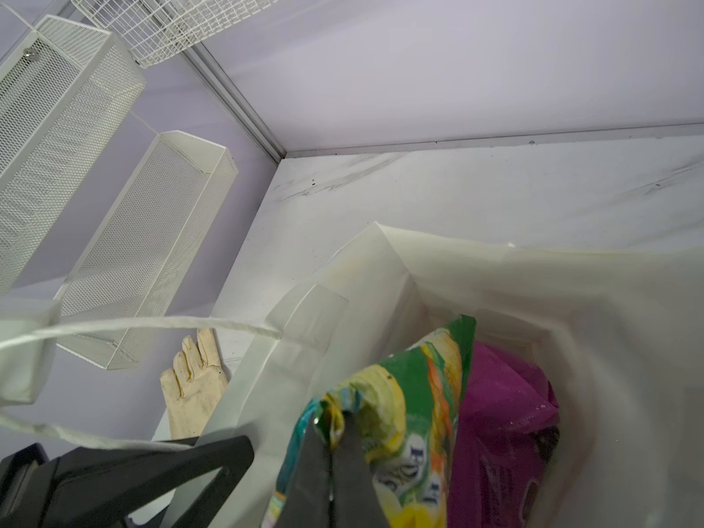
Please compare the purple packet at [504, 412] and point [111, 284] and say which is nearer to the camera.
the purple packet at [504, 412]
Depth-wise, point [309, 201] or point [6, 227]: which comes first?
point [6, 227]
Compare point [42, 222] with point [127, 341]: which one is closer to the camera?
point [42, 222]
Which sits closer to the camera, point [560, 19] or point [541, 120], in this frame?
point [560, 19]
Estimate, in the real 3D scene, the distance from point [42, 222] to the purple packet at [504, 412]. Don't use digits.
forty-five centimetres
